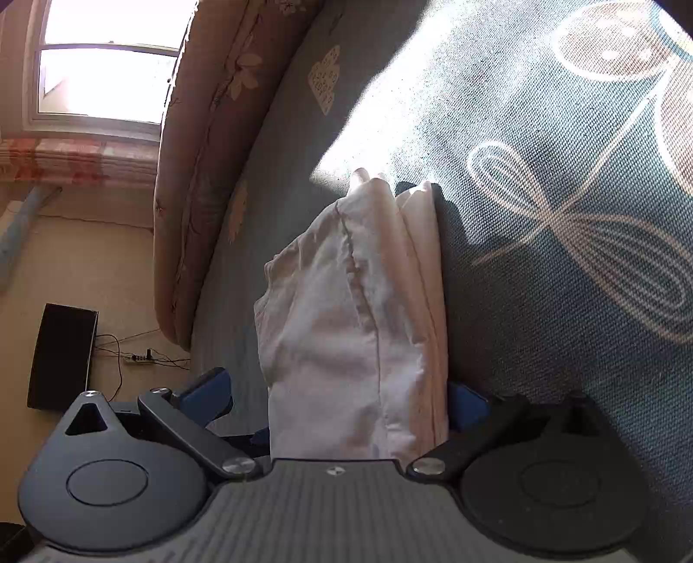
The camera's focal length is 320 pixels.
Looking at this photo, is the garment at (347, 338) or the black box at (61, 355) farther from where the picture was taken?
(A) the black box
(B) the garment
(A) the black box
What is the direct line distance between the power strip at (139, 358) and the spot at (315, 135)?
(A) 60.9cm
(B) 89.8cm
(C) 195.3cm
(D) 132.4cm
(C) 195.3cm
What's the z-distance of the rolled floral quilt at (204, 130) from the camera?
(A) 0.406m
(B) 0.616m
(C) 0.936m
(B) 0.616m
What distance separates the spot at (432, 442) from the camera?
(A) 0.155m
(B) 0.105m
(B) 0.105m
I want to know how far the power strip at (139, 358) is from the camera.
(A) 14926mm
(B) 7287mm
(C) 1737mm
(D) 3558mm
(C) 1737mm
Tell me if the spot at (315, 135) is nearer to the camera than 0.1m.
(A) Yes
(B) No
(B) No
